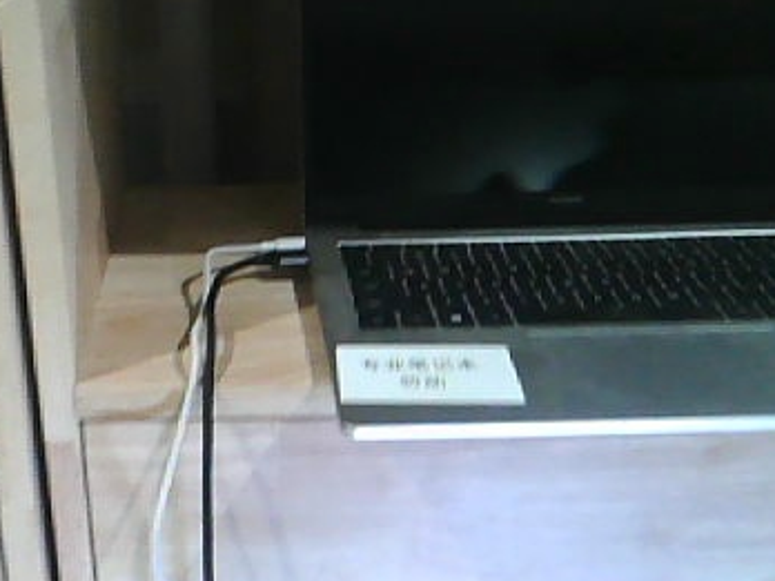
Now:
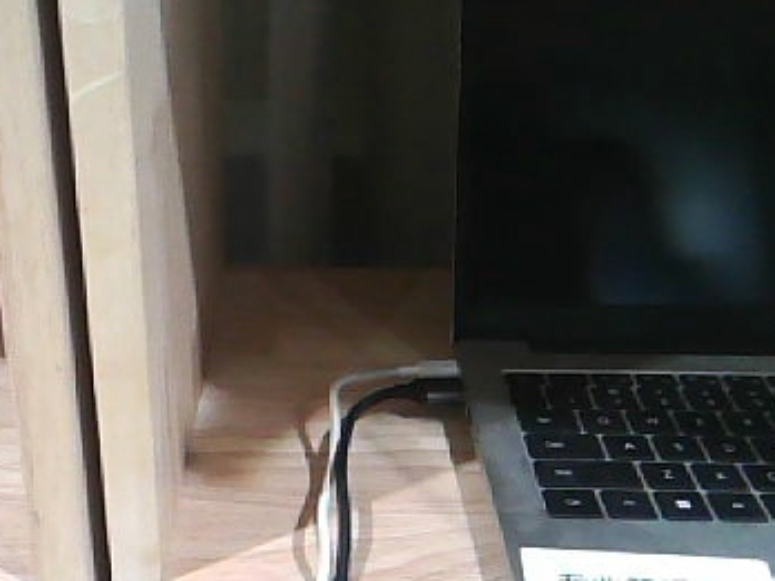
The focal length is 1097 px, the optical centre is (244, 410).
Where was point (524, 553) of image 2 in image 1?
[338, 349]
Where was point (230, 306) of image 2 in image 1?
[131, 214]
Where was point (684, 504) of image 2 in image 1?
[457, 318]
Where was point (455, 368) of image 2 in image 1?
[302, 242]
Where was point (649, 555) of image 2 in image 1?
[426, 346]
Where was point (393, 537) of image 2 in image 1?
[248, 352]
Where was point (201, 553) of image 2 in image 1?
[105, 366]
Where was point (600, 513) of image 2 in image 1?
[396, 325]
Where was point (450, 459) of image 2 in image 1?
[296, 305]
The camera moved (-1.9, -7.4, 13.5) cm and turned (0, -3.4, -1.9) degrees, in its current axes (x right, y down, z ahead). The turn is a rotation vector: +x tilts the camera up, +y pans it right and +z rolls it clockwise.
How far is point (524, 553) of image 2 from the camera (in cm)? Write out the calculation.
Match in image 1: (338, 349)
Lens distortion: small
With the camera's turn undone = (338, 349) rotated by (0, 3.4, 1.9) degrees = (406, 353)
Parallax in y = 353 - 553 = -200 px
Pixels from centre = 353 - 410 = -57 px
Depth = (focal length * move down - pixels from centre * move ahead) / parallax = (1097 * (-7.4) - (-57) * 13.5) / (-200) = (-8117.8 - (-769.5)) / (-200) = -7348.3 / (-200) = 36.7 cm
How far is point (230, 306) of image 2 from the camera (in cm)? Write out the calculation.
Match in image 1: (131, 214)
Lens distortion: small
With the camera's turn undone = (131, 214) rotated by (0, 3.4, 1.9) degrees = (203, 212)
Parallax in y = 212 - 306 = -94 px
Pixels from centre = 212 - 410 = -198 px
Depth = (focal length * move down - pixels from centre * move ahead) / parallax = (1097 * (-7.4) - (-198) * 13.5) / (-94) = (-8117.8 - (-2673)) / (-94) = -5444.8 / (-94) = 57.9 cm
